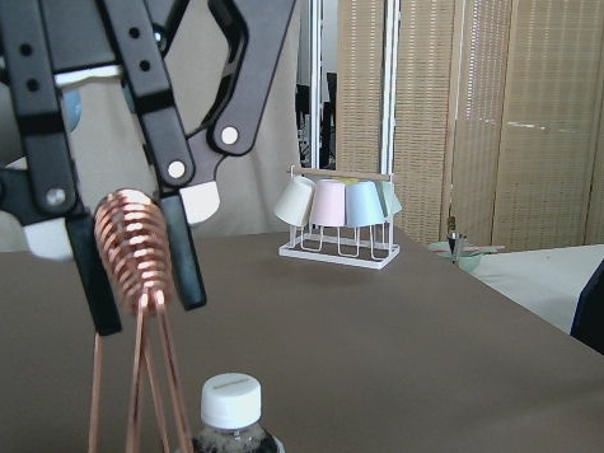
The camera is separated from point 50,159 by 16.9 cm.
The camera is separated from point 499,376 by 73.1 cm.
As far as I can tell, point 361,295 is 100.2 cm from the camera.
